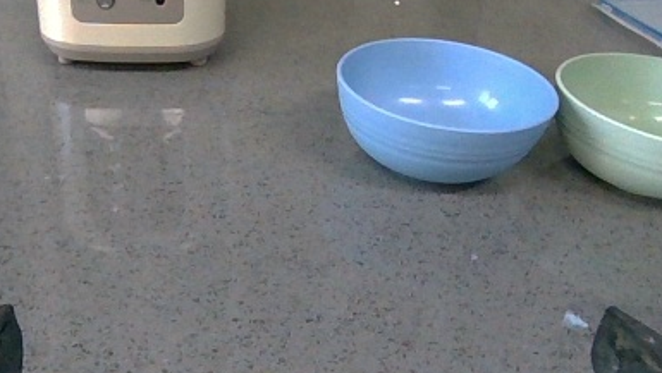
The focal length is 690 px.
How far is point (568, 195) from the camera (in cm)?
42.9
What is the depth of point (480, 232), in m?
0.391
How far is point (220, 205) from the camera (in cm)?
40.2
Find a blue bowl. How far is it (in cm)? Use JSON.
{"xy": [446, 112], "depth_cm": 48.3}
